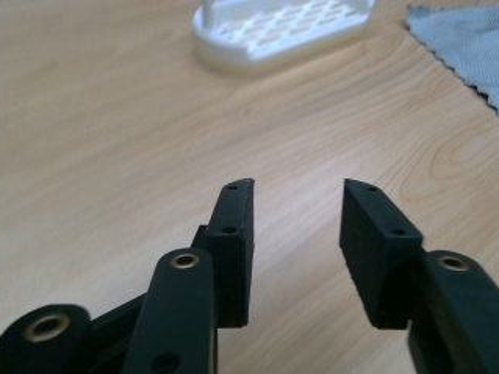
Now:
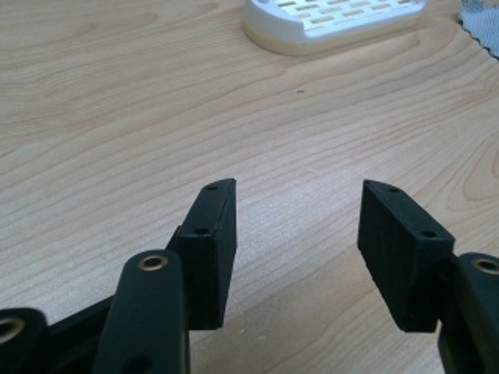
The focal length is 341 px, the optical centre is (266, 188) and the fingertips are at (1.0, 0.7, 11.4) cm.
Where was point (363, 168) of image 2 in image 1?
[305, 180]
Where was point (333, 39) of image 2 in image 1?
[280, 58]
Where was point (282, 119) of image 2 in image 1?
[229, 139]
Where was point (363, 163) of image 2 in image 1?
[305, 174]
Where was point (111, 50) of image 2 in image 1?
[72, 86]
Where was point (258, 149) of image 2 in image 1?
[204, 168]
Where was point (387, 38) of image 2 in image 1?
[335, 50]
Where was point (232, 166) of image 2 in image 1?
[180, 186]
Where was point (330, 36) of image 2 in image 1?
[276, 56]
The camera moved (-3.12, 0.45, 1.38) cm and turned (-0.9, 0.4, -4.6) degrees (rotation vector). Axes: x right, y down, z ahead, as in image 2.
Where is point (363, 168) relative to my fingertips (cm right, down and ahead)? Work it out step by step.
Same point in image 1: (305, 180)
Lens distortion: small
Corrected for the turn = (305, 180) rotated by (0.9, -0.4, 4.6) degrees = (303, 178)
Disparity in x = 303 - 363 = -60 px
Pixels from centre = 303 - 266 = 37 px
Depth = (focal length · move right - pixels from centre · move ahead) / disparity = (341 · (-3.12) - 37 · 1.38) / (-60) = (-1063.92 - 51.06) / (-60) = -1114.98 / (-60) = 18.6 cm
Right of the camera = (x - centre x) · depth / focal length = (363 - 266) · 18.6 / 341 = 5.3 cm
Down from the camera = (y - centre y) · depth / focal length = (168 - 188) · 18.6 / 341 = -1.1 cm
From the fingertips = (right, down, depth) - fingertips = (5.3, -1.1, 18.6) - (1.0, 0.7, 11.4) = (4.3, -1.8, 7.2) cm
Between the fingers? no
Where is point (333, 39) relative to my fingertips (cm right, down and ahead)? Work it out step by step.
Same point in image 1: (280, 58)
Lens distortion: small
Corrected for the turn = (280, 58) rotated by (0.9, -0.4, 4.6) degrees = (288, 53)
Disparity in x = 288 - 333 = -45 px
Pixels from centre = 288 - 266 = 22 px
Depth = (focal length · move right - pixels from centre · move ahead) / disparity = (341 · (-3.12) - 22 · 1.38) / (-45) = (-1063.92 - 30.36) / (-45) = -1094.28 / (-45) = 24.3 cm
Right of the camera = (x - centre x) · depth / focal length = (333 - 266) · 24.3 / 341 = 4.8 cm
Down from the camera = (y - centre y) · depth / focal length = (39 - 188) · 24.3 / 341 = -10.6 cm
From the fingertips = (right, down, depth) - fingertips = (4.8, -10.6, 24.3) - (1.0, 0.7, 11.4) = (3.8, -11.3, 12.9) cm
Between the fingers? no
